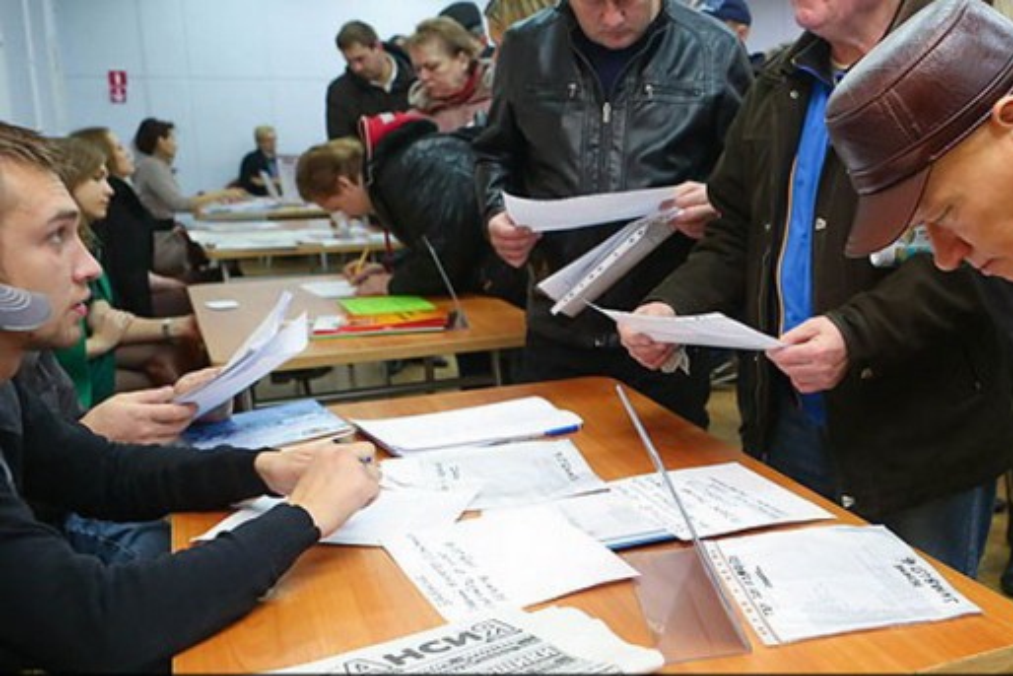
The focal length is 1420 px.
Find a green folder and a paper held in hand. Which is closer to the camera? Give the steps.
Green folder: pixel (385, 304), depth ≈ 334.9 cm
Paper held in hand: pixel (696, 330), depth ≈ 175.5 cm
Comparison: 175.5 < 334.9
Closer to the camera: paper held in hand
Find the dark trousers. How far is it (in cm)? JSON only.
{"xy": [625, 373], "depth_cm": 255.4}
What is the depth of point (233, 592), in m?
1.488
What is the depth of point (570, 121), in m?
2.452
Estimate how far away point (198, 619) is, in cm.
146.7
